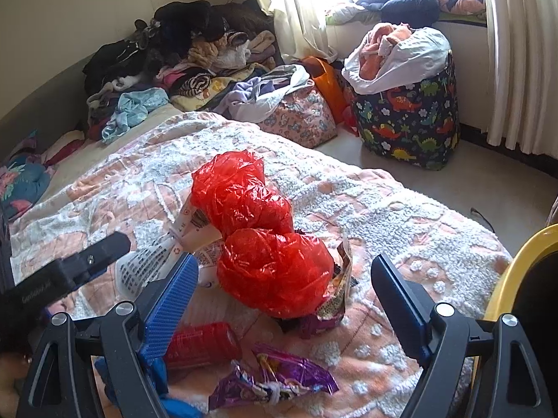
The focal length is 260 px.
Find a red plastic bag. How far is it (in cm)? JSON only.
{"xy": [278, 274], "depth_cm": 15.1}
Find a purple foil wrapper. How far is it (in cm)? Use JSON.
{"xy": [285, 377], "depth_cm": 13.5}
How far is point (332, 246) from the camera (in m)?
0.234
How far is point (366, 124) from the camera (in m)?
1.128
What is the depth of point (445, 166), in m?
1.019
